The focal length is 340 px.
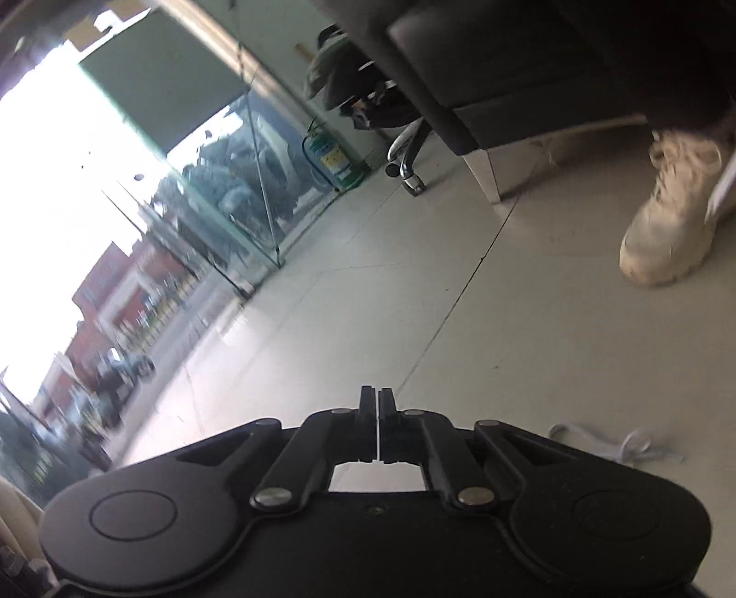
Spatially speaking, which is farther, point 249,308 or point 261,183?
point 261,183

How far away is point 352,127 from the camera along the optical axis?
168.9cm

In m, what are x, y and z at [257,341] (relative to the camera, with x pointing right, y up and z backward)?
(-0.382, -0.092, -1.076)

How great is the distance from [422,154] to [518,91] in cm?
94.5

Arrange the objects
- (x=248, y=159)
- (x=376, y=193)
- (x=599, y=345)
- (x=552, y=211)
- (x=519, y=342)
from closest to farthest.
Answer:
(x=599, y=345) < (x=519, y=342) < (x=552, y=211) < (x=376, y=193) < (x=248, y=159)

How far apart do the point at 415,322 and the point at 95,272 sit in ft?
7.277

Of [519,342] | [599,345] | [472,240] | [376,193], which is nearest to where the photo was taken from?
[599,345]

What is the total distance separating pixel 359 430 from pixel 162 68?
2.057 metres

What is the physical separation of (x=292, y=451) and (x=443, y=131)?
1.974 feet

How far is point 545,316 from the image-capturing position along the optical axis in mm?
366

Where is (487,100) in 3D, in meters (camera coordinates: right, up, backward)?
(0.175, 0.325, -0.431)

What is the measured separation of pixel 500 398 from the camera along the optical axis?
33.8 cm

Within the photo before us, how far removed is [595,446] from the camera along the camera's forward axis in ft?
0.752

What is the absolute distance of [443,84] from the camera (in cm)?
44.3

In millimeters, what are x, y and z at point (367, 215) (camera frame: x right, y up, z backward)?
(-21, 338, -1154)

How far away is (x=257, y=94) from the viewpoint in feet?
5.167

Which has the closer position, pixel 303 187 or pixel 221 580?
pixel 221 580

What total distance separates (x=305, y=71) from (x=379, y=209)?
1145 millimetres

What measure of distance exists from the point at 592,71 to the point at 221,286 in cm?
196.6

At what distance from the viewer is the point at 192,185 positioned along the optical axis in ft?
5.464

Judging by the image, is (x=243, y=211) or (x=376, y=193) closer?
(x=376, y=193)

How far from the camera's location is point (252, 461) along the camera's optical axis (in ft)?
0.237

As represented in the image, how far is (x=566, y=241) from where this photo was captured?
41.5 centimetres
